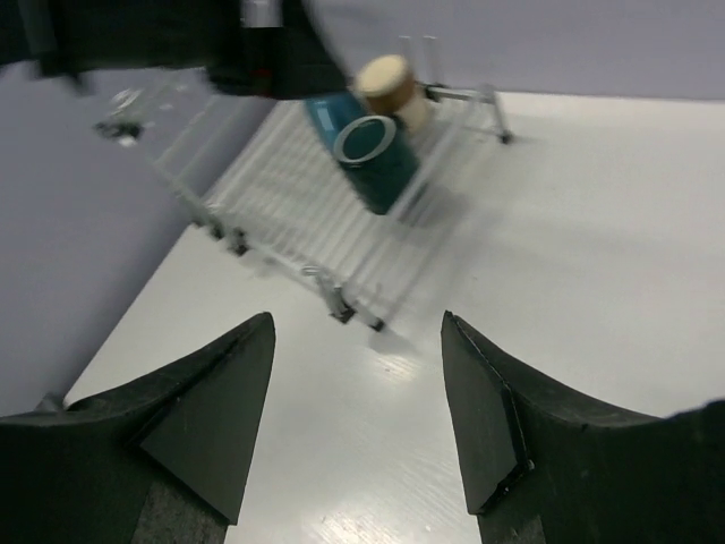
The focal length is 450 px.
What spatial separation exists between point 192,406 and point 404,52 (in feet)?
2.046

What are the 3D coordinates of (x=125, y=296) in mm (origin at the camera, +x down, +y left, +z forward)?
(47, 435, 783)

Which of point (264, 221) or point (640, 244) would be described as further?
point (264, 221)

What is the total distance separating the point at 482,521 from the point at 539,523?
0.098 feet

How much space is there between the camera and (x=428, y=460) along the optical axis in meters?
0.424

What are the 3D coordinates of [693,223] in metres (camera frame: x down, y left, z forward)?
(-0.044, -0.311, 0.425)

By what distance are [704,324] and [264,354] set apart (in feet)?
1.321

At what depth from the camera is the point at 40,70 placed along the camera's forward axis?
0.258 meters

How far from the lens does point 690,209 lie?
43.3 cm

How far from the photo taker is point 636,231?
1.463ft

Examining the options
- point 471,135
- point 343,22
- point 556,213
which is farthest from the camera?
point 343,22

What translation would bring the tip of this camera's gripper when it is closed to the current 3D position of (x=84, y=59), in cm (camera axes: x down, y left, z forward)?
(-14.8, 17.1, 12.2)

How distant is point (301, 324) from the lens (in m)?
0.574

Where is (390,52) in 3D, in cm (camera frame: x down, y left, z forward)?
(-32.7, -2.8, 66.8)

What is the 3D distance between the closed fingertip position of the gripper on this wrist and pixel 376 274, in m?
0.413

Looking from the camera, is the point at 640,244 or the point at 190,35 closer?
the point at 190,35

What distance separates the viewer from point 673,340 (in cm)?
38.4

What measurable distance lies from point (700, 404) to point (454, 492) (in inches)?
8.49

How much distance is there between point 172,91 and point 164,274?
0.311m

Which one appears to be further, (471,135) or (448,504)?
(471,135)

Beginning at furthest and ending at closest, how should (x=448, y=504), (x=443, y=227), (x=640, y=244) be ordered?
(x=443, y=227) → (x=640, y=244) → (x=448, y=504)

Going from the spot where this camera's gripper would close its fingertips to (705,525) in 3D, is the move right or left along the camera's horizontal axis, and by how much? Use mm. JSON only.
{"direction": "right", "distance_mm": 32}

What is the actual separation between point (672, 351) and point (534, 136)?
305 mm

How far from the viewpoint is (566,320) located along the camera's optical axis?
433mm

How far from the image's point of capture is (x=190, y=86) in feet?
2.506

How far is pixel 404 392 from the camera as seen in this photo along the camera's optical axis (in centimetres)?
46.8

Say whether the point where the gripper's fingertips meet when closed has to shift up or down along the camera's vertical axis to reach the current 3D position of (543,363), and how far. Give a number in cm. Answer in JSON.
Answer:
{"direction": "down", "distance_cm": 7.0}
